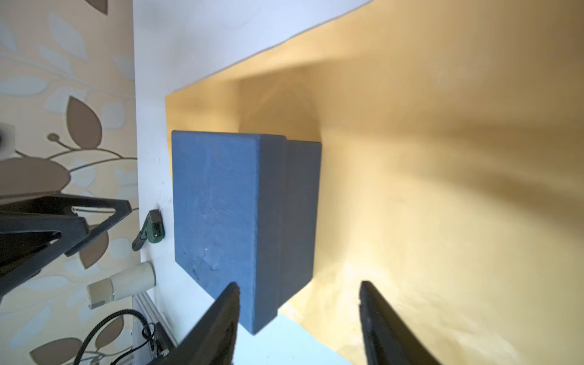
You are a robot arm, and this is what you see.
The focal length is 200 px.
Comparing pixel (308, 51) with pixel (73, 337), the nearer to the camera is pixel (308, 51).
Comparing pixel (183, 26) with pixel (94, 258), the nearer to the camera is pixel (183, 26).
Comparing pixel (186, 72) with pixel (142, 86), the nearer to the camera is pixel (186, 72).
